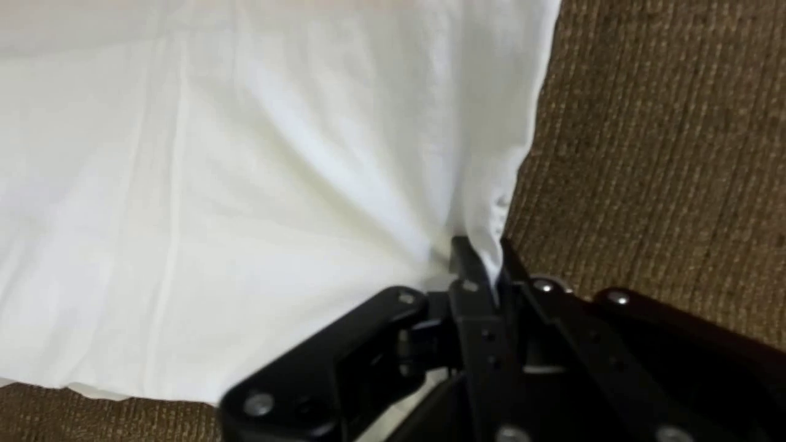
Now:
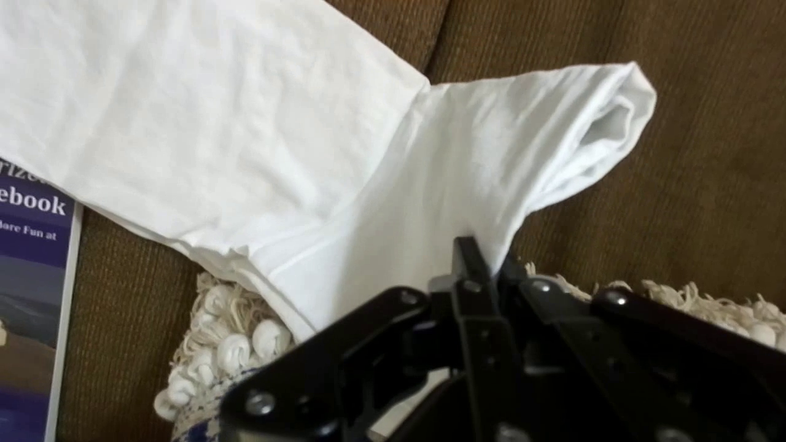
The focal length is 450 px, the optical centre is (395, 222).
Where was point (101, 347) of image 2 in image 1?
out of view
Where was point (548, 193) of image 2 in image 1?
moved
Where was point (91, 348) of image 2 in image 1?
out of view
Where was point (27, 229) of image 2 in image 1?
out of view
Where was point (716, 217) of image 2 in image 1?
out of view
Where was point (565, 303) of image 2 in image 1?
on the gripper
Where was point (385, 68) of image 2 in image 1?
out of view
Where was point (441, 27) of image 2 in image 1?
out of view
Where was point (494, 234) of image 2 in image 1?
moved
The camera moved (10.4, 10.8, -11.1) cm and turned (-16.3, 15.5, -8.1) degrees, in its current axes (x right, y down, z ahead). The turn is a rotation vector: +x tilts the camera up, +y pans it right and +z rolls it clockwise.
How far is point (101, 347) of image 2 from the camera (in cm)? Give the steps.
Same point in image 1: out of view, so can't triangulate
Depth by eye ≈ 30.4 cm
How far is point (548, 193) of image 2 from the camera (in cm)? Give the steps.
Same point in image 1: it moved, so can't triangulate
Depth by eye ≈ 16.1 cm
